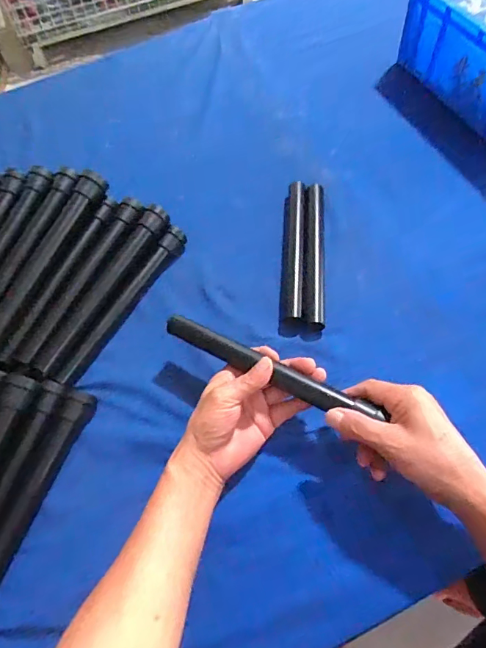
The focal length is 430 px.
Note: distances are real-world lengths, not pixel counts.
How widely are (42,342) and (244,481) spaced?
275 mm

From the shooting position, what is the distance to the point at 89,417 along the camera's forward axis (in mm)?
475

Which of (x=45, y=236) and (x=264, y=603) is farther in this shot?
(x=45, y=236)

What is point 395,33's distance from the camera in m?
0.758

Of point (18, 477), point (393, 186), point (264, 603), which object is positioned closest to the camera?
point (264, 603)

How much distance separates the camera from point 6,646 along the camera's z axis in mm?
398

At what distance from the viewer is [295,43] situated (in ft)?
2.586

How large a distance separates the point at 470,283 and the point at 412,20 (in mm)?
444

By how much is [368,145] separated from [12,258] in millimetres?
513

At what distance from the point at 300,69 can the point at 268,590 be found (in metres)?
0.792

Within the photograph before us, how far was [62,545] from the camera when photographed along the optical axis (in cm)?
44.1

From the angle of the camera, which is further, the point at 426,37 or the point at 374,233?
the point at 426,37

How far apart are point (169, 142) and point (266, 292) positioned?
304 mm

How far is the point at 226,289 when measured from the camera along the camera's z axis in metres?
0.547

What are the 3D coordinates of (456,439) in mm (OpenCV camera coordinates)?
(174, 94, 349)

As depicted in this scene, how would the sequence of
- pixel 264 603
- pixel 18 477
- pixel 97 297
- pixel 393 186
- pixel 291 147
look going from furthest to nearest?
pixel 291 147 > pixel 393 186 > pixel 97 297 > pixel 18 477 > pixel 264 603

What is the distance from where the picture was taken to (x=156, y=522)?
37.3cm

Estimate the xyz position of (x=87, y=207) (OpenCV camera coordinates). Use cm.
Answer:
(-19.4, -14.6, 53.5)

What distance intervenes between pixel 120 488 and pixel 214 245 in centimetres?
31.6

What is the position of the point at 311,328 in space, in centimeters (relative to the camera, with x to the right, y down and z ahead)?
(8.0, 0.5, 50.0)

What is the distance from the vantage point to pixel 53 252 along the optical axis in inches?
20.54

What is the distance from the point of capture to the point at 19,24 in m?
1.737

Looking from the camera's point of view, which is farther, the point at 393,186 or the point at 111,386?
the point at 393,186
